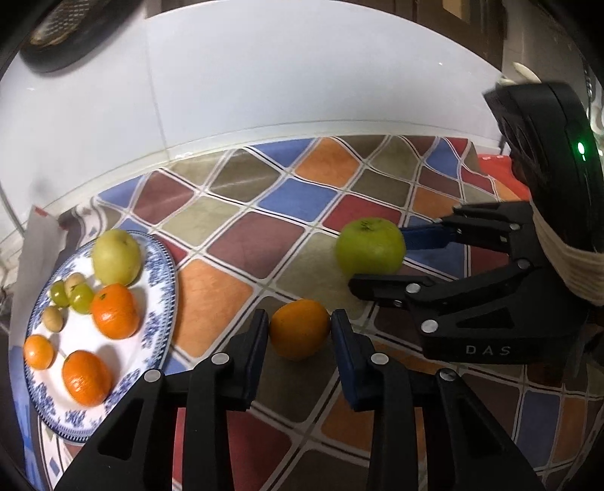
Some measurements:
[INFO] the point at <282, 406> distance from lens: 11.2 cm.
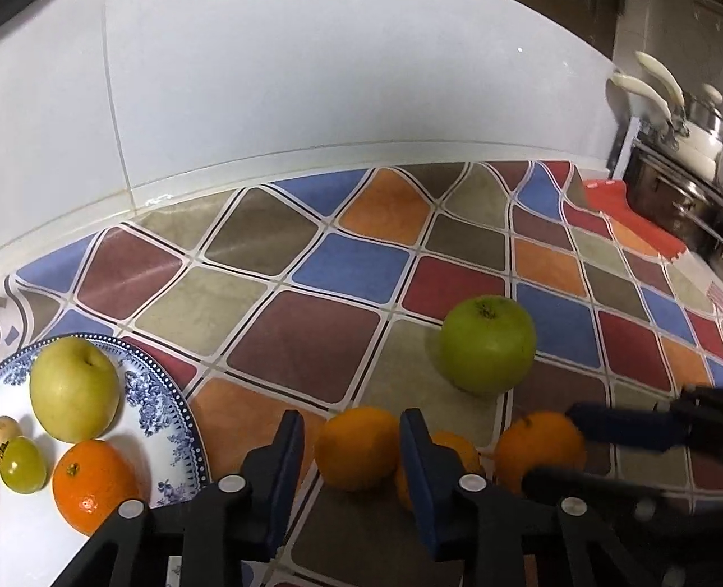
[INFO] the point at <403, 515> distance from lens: 11.8 cm.
